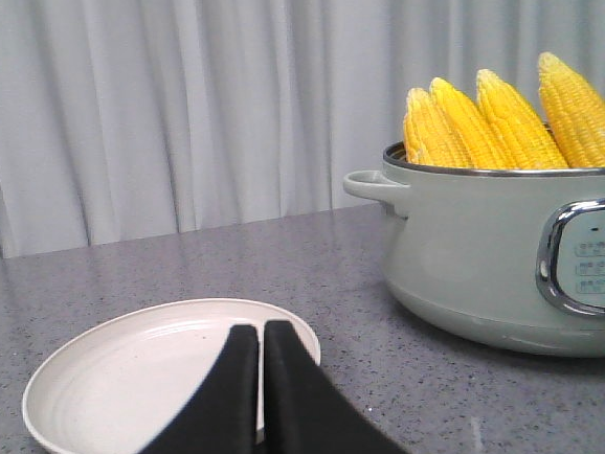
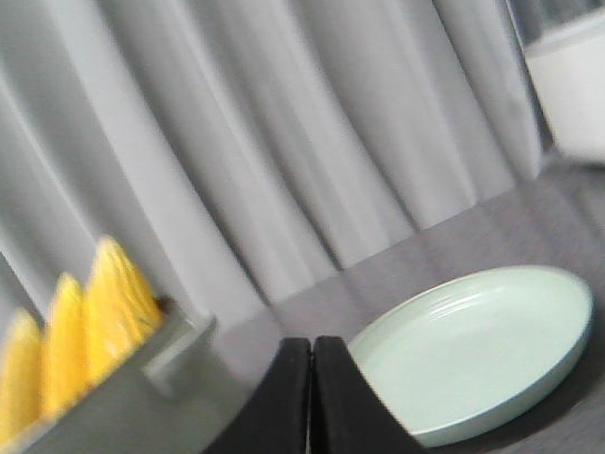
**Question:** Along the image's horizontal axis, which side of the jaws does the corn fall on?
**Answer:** left

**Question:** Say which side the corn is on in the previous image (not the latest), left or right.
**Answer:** right

